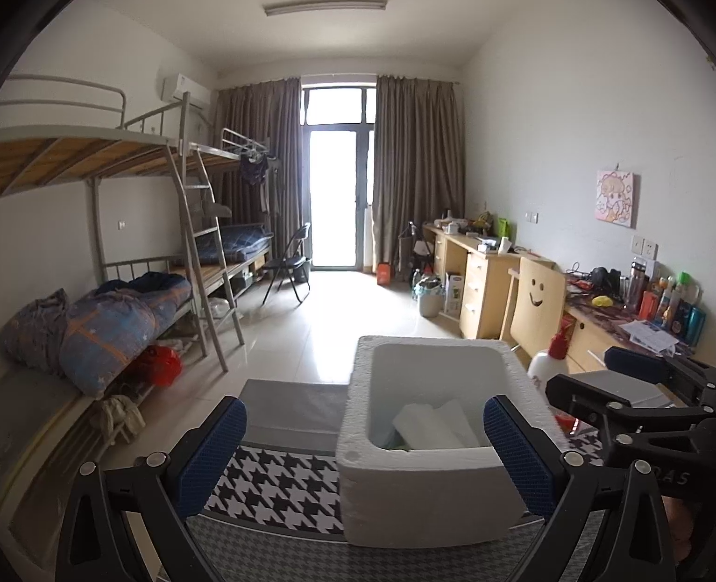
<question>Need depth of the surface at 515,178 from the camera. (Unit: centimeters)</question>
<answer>216.5cm</answer>
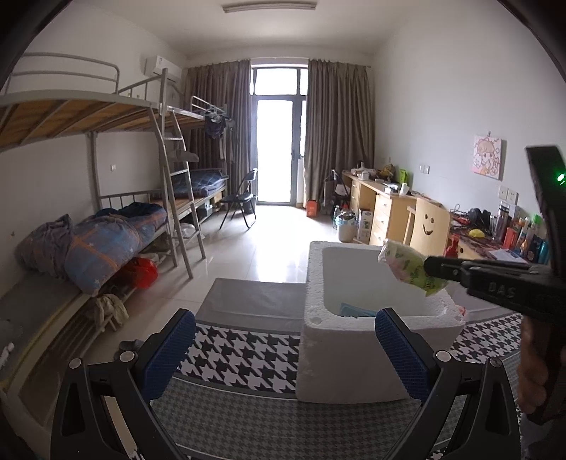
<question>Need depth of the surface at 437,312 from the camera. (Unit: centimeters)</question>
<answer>19.8cm</answer>
